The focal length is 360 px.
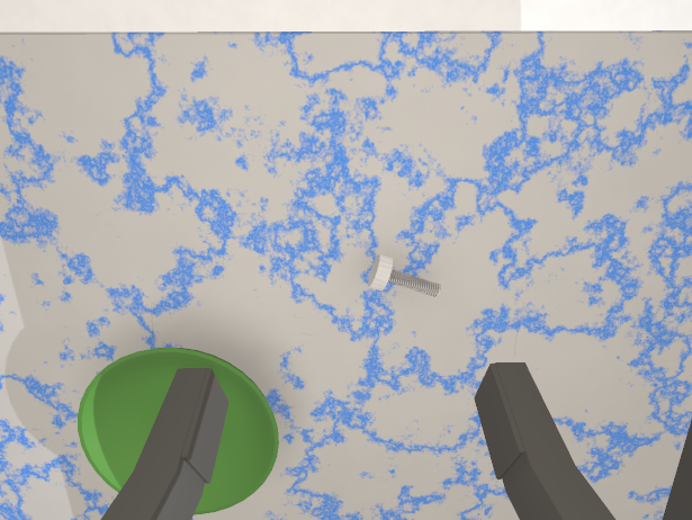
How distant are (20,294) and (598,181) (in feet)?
1.373

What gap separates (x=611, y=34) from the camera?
0.228 metres

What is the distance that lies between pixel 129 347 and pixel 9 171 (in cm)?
14.4

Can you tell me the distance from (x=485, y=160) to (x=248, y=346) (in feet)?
0.714

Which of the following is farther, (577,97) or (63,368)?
(63,368)

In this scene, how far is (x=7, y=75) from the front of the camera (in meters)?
0.228

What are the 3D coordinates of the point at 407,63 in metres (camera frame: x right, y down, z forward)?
(0.039, -0.123, 0.230)

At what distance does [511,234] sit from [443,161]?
0.236ft

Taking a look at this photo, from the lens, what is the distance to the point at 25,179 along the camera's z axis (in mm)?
244

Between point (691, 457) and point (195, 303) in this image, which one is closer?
point (195, 303)

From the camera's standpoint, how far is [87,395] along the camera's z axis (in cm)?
25.1

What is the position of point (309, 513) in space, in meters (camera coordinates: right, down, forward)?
(-0.032, 0.226, 0.323)

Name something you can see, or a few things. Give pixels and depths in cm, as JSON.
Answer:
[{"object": "bowl", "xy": [135, 408], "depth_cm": 28.4}, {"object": "bolt", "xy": [386, 275], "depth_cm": 24.1}]

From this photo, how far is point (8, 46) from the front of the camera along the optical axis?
223mm

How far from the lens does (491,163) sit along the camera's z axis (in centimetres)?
24.7

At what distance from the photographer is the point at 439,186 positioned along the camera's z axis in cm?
25.0

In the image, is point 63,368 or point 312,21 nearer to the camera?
point 63,368

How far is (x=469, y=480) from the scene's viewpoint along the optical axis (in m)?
0.316
